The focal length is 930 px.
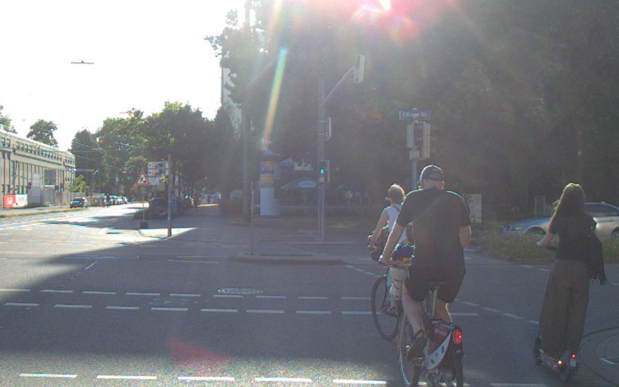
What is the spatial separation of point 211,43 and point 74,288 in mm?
35109

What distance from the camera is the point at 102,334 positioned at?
10.4 metres

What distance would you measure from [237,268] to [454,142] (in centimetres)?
2632

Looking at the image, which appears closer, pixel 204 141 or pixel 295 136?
pixel 295 136

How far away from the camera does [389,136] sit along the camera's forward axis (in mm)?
40676

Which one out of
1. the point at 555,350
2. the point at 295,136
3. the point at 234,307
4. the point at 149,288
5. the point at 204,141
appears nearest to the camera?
the point at 555,350

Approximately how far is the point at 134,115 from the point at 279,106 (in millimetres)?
33734

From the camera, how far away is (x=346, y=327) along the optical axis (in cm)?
1159

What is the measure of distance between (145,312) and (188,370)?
4387 millimetres

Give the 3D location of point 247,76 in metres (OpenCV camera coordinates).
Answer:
(-2.98, -5.35, 44.43)

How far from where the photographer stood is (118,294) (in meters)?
14.6

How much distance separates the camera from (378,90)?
4126cm

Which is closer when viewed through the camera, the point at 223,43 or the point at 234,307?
the point at 234,307

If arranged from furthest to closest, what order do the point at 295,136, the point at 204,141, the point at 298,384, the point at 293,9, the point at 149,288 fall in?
the point at 204,141 → the point at 293,9 → the point at 295,136 → the point at 149,288 → the point at 298,384

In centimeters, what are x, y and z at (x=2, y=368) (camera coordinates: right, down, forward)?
(-276, 150, 816)

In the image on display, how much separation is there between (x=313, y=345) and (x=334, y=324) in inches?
70.0

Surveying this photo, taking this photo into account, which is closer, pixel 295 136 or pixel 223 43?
pixel 295 136

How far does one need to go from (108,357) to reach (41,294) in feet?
18.7

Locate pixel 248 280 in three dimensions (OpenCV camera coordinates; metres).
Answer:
(-1.14, 1.55, 17.25)

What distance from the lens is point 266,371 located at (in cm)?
857

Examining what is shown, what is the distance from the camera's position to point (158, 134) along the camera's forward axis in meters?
72.9

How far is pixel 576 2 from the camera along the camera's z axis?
40.3 m

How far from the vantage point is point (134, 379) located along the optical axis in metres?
7.91
